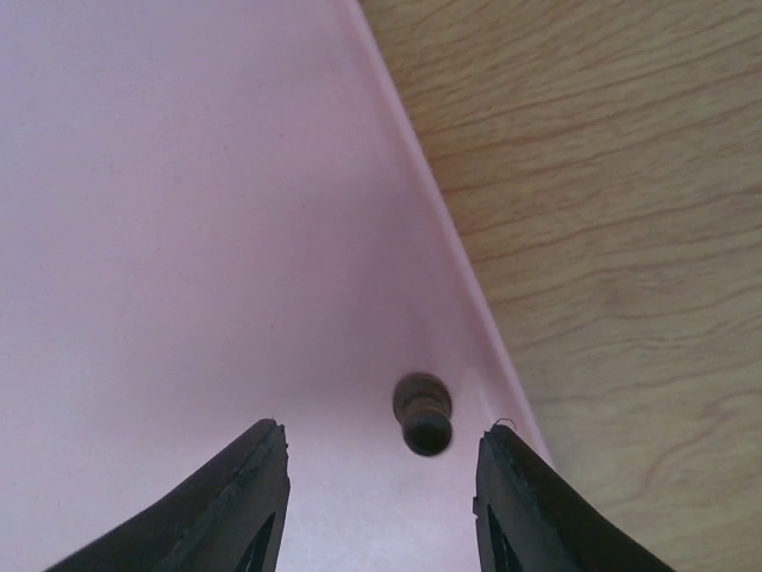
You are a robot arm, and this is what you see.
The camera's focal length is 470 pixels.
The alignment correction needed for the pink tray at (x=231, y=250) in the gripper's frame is 0.04 m to the left and 0.03 m up.
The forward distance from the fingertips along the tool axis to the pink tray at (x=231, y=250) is 0.05 m.
